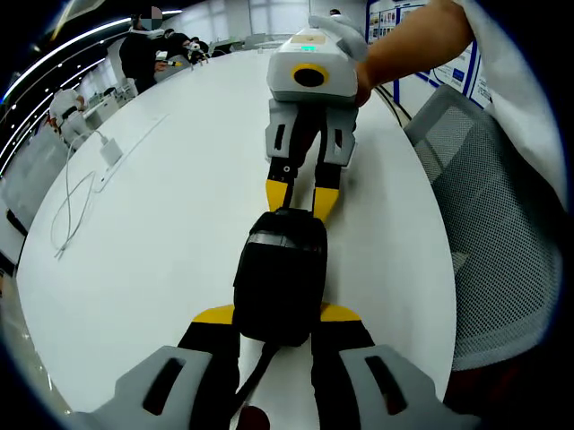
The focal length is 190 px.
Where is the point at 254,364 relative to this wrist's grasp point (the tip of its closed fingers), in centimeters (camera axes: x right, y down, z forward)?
(-2.7, 6.0, 0.4)

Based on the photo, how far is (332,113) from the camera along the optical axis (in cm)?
15.7

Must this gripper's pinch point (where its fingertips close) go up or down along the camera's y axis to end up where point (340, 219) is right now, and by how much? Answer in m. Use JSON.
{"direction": "up", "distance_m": 0.057}

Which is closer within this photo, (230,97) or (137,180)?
(137,180)

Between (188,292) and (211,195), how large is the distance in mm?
116

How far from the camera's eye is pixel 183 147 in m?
0.283

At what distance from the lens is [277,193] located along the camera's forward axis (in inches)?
6.96

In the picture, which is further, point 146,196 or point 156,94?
point 156,94

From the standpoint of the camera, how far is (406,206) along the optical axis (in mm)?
204

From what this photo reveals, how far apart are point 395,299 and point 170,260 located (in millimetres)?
229

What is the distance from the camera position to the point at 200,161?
0.255 m

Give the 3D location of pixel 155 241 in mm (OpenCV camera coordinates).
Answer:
(-147, 27, 184)

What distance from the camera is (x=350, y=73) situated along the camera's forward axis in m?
0.110

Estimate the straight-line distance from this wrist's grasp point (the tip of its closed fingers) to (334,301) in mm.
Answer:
56

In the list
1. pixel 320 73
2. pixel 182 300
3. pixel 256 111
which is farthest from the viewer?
pixel 256 111

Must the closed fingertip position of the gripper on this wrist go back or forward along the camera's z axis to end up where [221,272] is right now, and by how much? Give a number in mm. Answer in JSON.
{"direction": "forward", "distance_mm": 51}

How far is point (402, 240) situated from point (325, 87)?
0.172 metres

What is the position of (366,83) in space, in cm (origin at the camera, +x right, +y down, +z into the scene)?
(9.7, -15.7, 16.4)

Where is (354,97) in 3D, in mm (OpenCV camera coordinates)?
(61, -103, 129)

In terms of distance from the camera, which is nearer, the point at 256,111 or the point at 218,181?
the point at 218,181

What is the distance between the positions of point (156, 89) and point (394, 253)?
3.903 feet

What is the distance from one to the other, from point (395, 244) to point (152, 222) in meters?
0.288

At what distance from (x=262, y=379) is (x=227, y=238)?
138mm

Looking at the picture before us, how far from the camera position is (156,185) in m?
0.233

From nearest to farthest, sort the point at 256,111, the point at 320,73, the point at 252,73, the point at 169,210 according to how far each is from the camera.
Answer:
the point at 320,73 → the point at 169,210 → the point at 256,111 → the point at 252,73

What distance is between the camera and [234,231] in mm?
190

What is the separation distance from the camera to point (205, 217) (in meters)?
0.201
